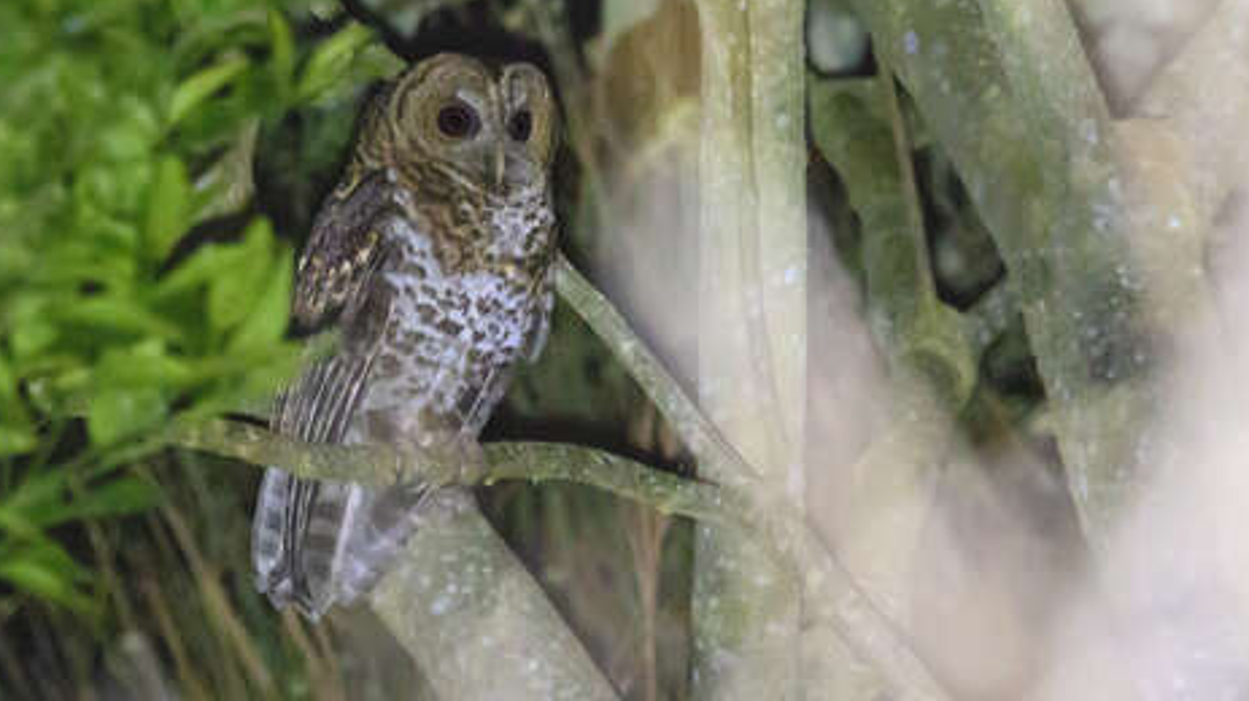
Which is the far one, the thin twig at (x=654, y=378) or the owl at (x=411, y=308)? the owl
If I'm looking through this camera, how far away is the mossy branch at (x=470, y=470)? (in meters) 1.35 metres
Judge whether the spot at (x=1244, y=556) lies more than 2.7 metres away from the camera. no
The spot at (x=940, y=400) is how far from the camera? (in meters) 1.67 metres
